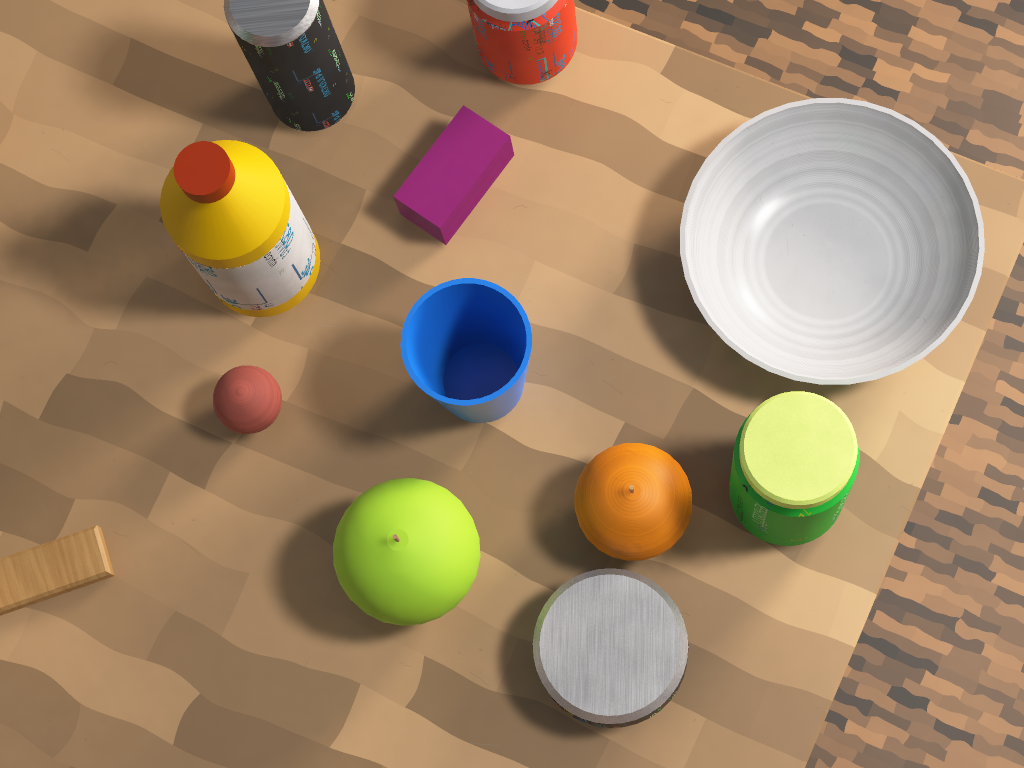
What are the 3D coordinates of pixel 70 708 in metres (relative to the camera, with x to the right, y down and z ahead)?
(-0.252, 0.185, 1.131)

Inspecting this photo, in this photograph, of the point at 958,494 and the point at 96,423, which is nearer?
the point at 96,423

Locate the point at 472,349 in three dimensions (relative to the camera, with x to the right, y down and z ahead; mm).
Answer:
(-23, -20, 1161)

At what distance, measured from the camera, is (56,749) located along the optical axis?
1.126m

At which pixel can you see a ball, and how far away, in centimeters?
(247,399), 112.8 centimeters

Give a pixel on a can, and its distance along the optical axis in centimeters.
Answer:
(294, 59), 110.2 centimeters

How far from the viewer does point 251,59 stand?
43.78 inches

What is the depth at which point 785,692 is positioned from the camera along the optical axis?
1.102m

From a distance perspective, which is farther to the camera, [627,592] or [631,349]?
[631,349]

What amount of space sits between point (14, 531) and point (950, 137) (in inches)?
50.33

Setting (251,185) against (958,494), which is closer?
(251,185)

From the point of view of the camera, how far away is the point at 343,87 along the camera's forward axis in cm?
117.7

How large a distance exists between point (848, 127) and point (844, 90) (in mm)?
1027

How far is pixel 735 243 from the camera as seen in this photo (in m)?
1.158

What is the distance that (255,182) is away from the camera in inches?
41.83

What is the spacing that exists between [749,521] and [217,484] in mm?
309

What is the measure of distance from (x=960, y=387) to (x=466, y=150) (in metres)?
0.317

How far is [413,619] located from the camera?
1.081 metres

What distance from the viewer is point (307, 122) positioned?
1.188 m
